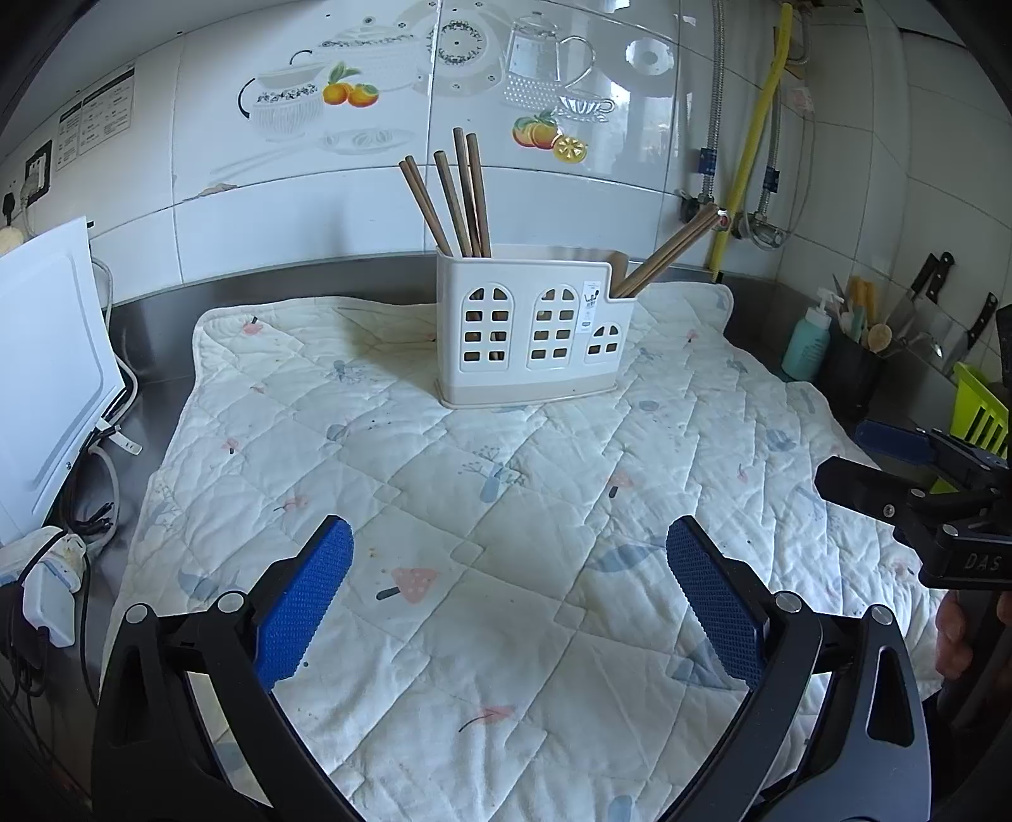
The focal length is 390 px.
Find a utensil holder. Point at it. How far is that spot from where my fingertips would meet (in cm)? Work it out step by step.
Where the fingertips would meet: pixel (509, 510), depth: about 13.1 cm
Utensil holder: pixel (529, 324), depth: about 33.7 cm
Forward = object depth - fingertip depth = 33.7 - 13.1 = 20.6 cm
Right of the fingertips: about 1.7 cm
Down from the fingertips: about -10.9 cm
Distance = sqrt(forward^2 + right^2 + down^2) = sqrt(20.6^2 + 1.7^2 + (-10.9)^2) = 23.4 cm
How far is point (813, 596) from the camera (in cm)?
19.7
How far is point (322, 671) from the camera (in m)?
0.15
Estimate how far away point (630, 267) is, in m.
0.50
